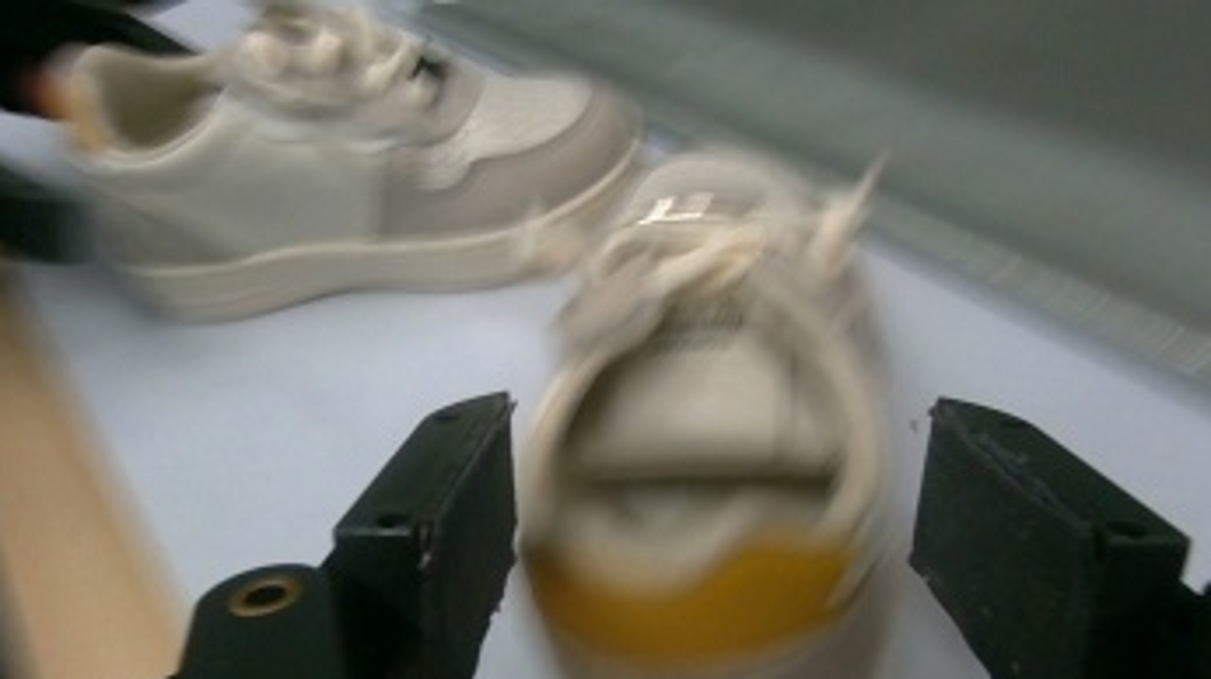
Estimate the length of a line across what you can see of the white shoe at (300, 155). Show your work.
Actual span ≈ 14.9 cm
Edges: (89, 181), (635, 115)
Span in the image = √((635 − 89)² + (181 − 115)²) = 550 px
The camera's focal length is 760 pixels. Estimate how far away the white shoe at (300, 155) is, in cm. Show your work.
Depth = focal length × actual span ÷ span in the image = 760 × 14.9 ÷ 550 = 20.6 cm
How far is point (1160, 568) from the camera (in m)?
0.067
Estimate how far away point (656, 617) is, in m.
0.095
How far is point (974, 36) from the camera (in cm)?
28.0
